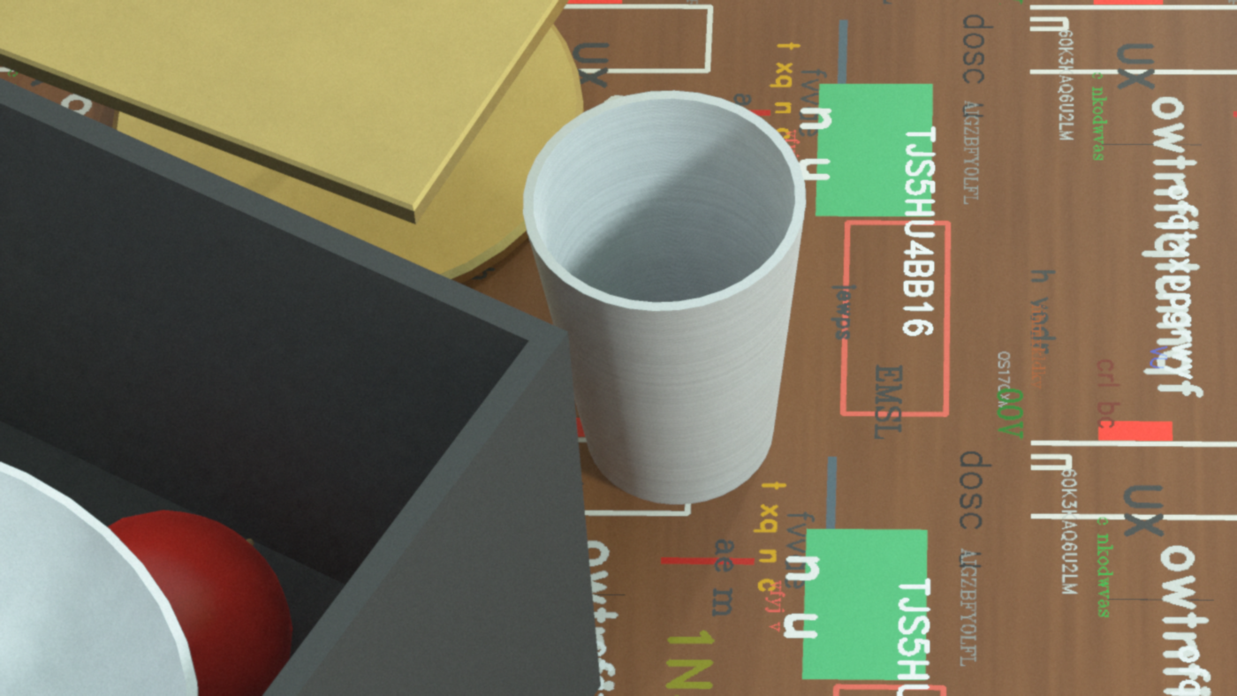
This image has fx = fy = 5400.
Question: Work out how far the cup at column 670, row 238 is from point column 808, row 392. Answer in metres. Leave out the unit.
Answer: 0.07

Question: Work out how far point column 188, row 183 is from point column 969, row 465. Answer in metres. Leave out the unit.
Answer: 0.28

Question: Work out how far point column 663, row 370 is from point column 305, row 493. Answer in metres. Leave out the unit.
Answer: 0.11

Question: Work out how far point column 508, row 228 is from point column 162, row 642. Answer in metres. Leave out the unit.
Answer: 0.29

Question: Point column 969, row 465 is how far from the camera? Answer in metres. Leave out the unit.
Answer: 1.62

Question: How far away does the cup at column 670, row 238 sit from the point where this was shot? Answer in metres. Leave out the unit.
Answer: 1.61

